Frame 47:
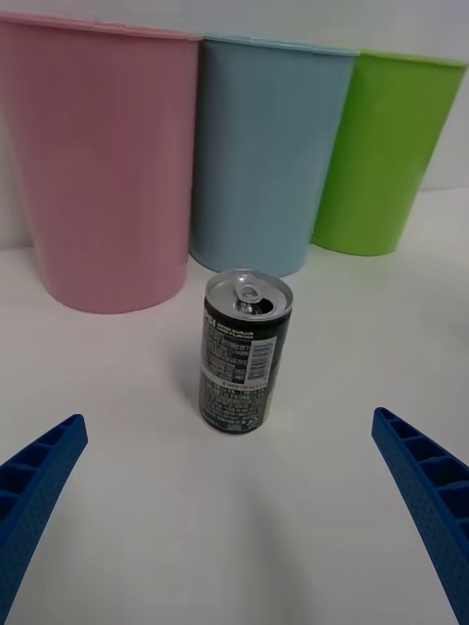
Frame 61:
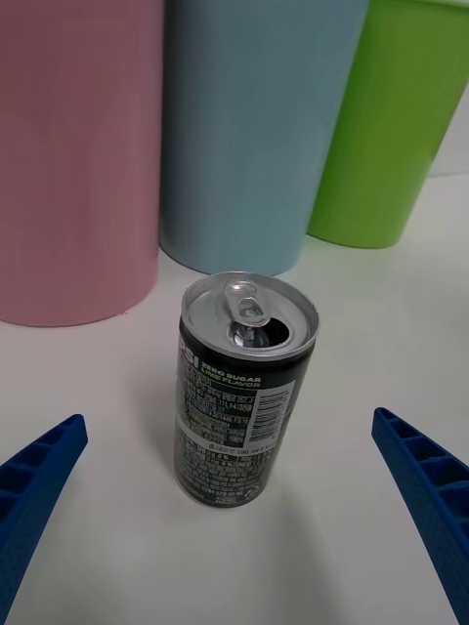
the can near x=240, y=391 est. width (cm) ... 4.9
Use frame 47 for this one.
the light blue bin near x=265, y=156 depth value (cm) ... 35.8
